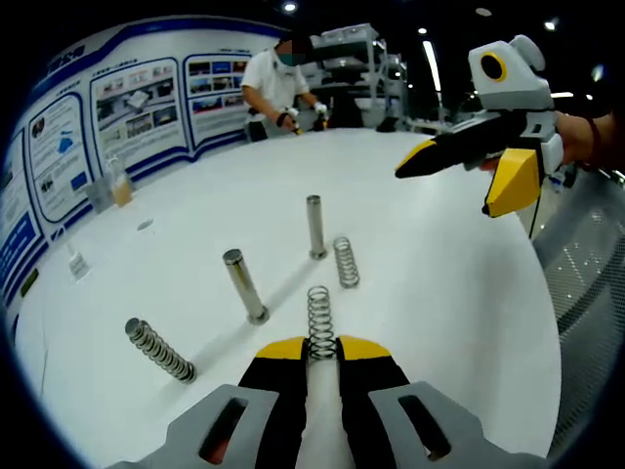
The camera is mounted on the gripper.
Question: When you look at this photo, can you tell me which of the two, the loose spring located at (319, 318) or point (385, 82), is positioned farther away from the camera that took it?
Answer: Point (385, 82)

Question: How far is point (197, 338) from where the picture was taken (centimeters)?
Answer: 12.2 centimeters

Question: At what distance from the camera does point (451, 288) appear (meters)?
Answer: 0.143 meters

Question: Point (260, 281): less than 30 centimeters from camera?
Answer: Yes

